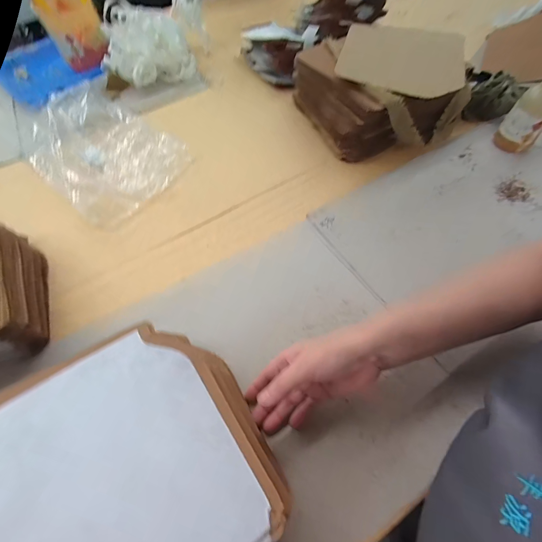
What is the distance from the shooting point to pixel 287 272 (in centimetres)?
44.8

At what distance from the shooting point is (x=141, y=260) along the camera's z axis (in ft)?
1.55

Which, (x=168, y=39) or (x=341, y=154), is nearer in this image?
(x=341, y=154)

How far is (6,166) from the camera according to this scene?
1.904 ft

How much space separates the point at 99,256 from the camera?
1.558 ft

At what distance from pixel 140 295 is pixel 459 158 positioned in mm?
625

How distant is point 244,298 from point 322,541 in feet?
0.94

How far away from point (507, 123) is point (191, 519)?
757 millimetres

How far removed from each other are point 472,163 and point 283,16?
65.6 cm

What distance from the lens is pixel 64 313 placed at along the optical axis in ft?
1.37

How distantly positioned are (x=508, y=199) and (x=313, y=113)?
384 millimetres

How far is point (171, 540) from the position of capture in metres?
0.22

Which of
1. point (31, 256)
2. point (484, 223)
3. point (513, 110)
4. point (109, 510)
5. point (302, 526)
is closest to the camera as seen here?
point (109, 510)

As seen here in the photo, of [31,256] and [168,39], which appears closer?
[31,256]

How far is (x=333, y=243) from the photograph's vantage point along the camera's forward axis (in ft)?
1.53

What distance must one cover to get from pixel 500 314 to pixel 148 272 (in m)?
0.45

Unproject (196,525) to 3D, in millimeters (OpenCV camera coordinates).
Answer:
(-57, 196, 224)

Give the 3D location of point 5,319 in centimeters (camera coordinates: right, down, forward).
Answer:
(-30.3, 5.6, 33.4)

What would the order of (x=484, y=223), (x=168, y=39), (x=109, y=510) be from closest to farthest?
(x=109, y=510) < (x=484, y=223) < (x=168, y=39)

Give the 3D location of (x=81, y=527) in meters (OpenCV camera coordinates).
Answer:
(-0.146, 0.198, 0.225)

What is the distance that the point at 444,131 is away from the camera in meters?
0.58

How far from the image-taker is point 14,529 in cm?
22.6

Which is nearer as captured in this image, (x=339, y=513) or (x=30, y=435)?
(x=30, y=435)
